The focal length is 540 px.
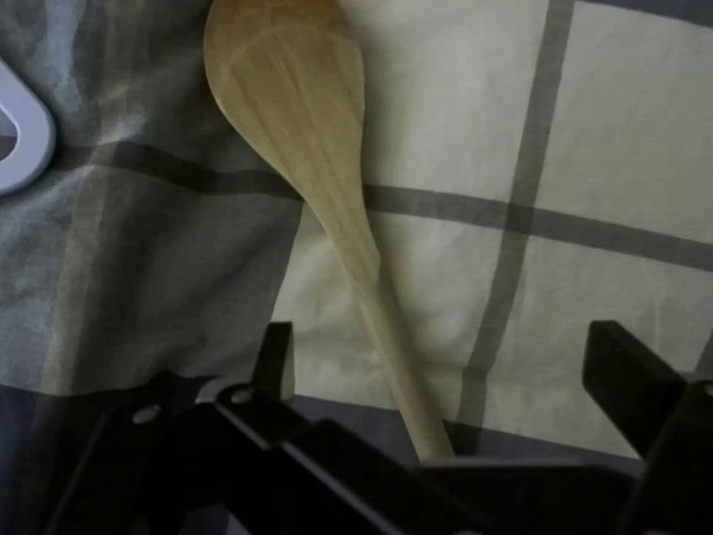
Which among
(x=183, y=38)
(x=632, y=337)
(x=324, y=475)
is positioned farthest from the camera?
(x=183, y=38)

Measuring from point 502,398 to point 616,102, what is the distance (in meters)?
0.111

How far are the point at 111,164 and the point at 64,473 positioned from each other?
0.102m

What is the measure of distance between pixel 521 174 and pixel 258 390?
0.402ft

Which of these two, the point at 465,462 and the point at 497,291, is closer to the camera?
the point at 465,462

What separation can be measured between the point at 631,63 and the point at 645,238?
6.1 centimetres

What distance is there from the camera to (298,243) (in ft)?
0.639

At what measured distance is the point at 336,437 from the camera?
0.308 feet

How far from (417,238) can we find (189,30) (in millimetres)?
110

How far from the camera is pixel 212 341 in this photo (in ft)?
0.632

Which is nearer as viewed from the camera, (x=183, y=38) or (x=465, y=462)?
(x=465, y=462)

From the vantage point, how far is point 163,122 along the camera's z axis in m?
0.186

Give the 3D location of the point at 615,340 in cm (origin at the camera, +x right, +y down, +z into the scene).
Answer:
(6.8, 1.9, 14.6)

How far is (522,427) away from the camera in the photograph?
193 millimetres

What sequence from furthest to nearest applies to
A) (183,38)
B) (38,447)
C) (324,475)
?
(183,38) → (38,447) → (324,475)

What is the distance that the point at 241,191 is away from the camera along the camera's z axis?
0.642 feet

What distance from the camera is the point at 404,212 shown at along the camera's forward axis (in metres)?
0.192

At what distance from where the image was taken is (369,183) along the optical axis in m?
0.194

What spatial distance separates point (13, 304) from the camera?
0.172m

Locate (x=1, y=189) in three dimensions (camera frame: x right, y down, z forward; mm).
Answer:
(-114, -25, 172)

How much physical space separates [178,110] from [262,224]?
49mm

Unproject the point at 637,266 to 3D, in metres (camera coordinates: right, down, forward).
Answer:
(0.099, 0.000, 0.195)
